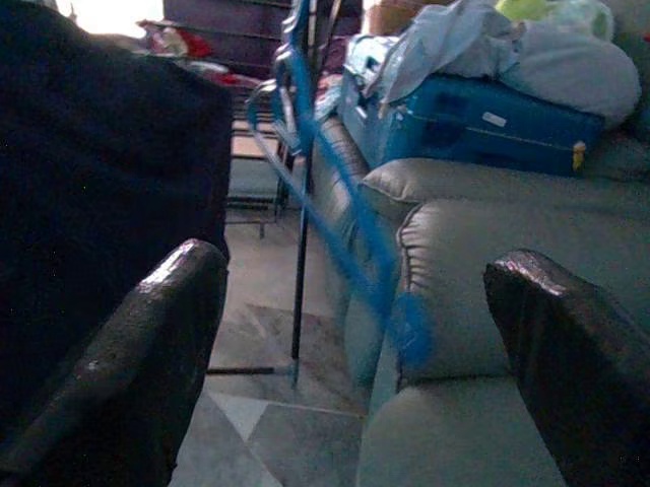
<question>I want to know how far the surface at (563,307) is from the camera.
A: 7.1 cm B: 3.2 cm C: 4.7 cm D: 10.6 cm</question>
<answer>A</answer>
<question>I want to know how far the surface at (209,146) is from the camera.
A: 37.5 cm B: 17.9 cm</question>
<answer>A</answer>
<question>I want to know how far the surface at (497,217) is from the camera.
A: 33.0 cm B: 53.8 cm</question>
<answer>B</answer>
<question>I want to know how far the surface at (336,322) is from the camera.
A: 103.5 cm B: 158.8 cm</question>
<answer>A</answer>
<question>I want to know how far the surface at (506,325) is from the camera.
A: 17.7 cm B: 9.2 cm C: 4.8 cm D: 2.5 cm</question>
<answer>B</answer>
